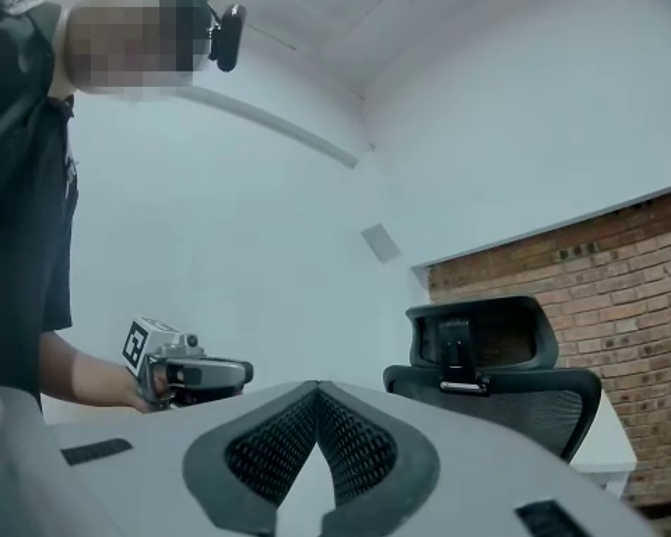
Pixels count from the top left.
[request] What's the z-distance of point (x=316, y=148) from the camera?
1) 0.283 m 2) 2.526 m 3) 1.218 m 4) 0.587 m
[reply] 3) 1.218 m
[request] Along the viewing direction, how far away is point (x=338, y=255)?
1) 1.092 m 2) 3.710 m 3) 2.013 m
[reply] 1) 1.092 m
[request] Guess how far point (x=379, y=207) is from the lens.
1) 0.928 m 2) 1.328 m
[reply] 2) 1.328 m
